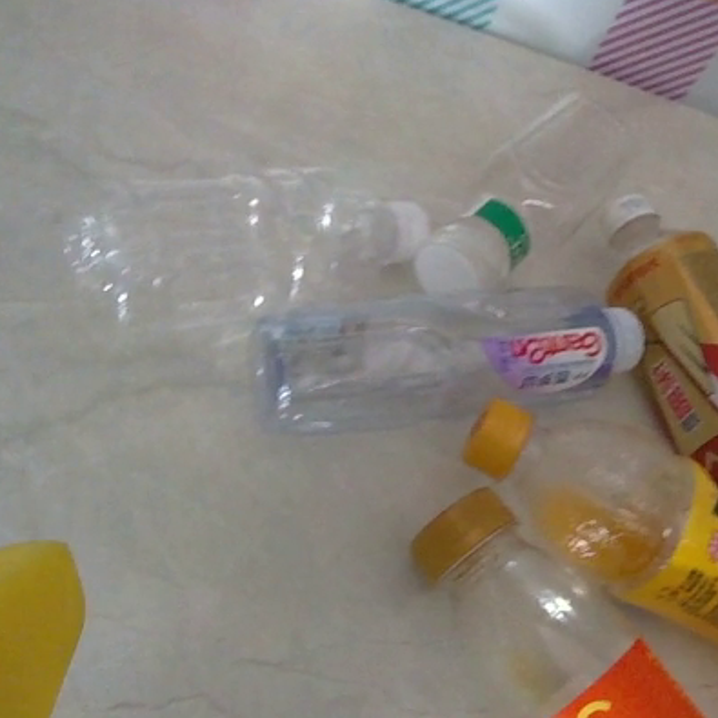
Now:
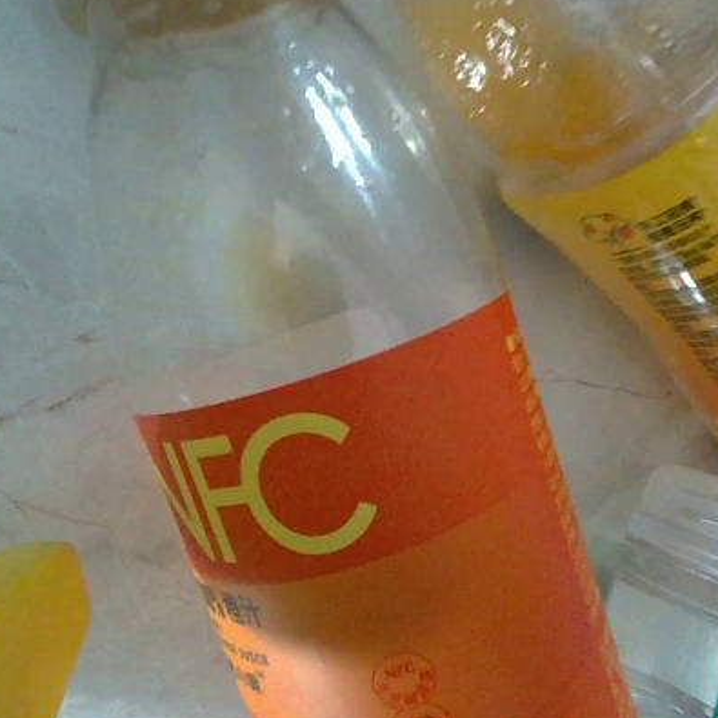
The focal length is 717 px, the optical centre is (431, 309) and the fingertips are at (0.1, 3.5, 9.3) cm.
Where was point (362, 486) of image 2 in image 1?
out of view
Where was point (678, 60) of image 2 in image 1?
[661, 515]
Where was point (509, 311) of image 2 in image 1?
[643, 644]
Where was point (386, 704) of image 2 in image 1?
out of view
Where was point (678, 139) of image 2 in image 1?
[677, 544]
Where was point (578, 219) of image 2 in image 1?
[653, 594]
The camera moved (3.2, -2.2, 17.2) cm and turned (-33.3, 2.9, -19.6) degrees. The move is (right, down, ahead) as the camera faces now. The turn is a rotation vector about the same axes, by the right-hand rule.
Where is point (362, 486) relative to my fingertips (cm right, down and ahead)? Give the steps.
Match in image 1: out of view, so can't triangulate
Estimated depth: about 8.4 cm
Right of the camera = (x - centre x) * depth / focal length = (362 - 431) * 8.4 / 717 = -0.8 cm
Down from the camera = (y - centre y) * depth / focal length = (486 - 309) * 8.4 / 717 = 2.1 cm
From the fingertips = (right, down, depth) - fingertips = (-0.8, 2.1, 8.4) - (0.1, 3.5, 9.3) = (-0.9, -1.4, -0.9) cm
Between the fingers? maybe
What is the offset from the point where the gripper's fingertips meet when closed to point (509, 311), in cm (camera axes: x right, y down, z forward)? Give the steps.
Match in image 1: (643, 644)
Lens distortion: too large to triangulate
Estimated depth: about 9.8 cm
Right of the camera = (x - centre x) * depth / focal length = (509 - 431) * 9.8 / 717 = 1.1 cm
Down from the camera = (y - centre y) * depth / focal length = (311 - 309) * 9.8 / 717 = 0.0 cm
From the fingertips = (right, down, depth) - fingertips = (1.1, 0.0, 9.8) - (0.1, 3.5, 9.3) = (1.0, -3.5, 0.5) cm
Between the fingers? no
